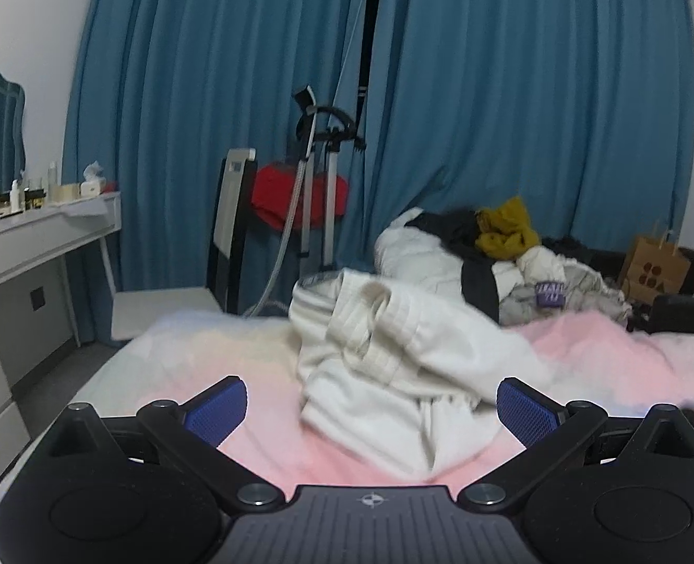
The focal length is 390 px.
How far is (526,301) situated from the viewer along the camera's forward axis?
3.693 feet

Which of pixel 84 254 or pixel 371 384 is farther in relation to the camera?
pixel 84 254

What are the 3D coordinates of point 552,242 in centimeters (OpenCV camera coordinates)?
(84.3, -16.5, 143.7)

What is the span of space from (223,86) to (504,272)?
1.301 metres

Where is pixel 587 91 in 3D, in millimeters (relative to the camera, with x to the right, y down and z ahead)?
(1085, -891, 1377)

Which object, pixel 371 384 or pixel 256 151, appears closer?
pixel 371 384

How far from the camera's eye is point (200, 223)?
1.575 metres

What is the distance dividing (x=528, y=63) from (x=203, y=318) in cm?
160.6

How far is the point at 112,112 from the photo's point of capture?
1414 millimetres

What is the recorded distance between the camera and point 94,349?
5.365ft

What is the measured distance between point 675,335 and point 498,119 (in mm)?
1142

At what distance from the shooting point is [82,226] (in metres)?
1.195

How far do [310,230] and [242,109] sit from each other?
22.80 inches

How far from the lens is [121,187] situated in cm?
151.4

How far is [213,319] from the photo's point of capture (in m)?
0.631

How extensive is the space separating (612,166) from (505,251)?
2.935 feet

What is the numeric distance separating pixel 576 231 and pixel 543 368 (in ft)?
4.562

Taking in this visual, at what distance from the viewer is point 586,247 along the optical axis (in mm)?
1489

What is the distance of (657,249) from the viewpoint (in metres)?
1.313

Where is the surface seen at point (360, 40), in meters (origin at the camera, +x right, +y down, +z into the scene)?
(0.041, -0.994, 1.384)

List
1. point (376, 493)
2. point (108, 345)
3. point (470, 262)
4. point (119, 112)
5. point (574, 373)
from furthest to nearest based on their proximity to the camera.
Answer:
point (108, 345) > point (119, 112) > point (470, 262) > point (574, 373) > point (376, 493)

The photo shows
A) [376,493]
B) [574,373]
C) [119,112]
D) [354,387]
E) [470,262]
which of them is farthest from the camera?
[119,112]

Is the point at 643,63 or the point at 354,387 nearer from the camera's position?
the point at 354,387
